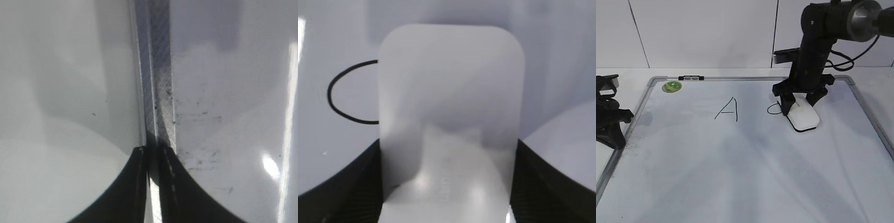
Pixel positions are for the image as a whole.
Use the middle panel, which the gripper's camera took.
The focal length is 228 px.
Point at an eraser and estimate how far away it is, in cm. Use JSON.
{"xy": [448, 116], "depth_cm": 10.0}
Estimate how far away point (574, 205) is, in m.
0.063
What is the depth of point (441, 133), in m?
0.102
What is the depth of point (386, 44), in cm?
9.4
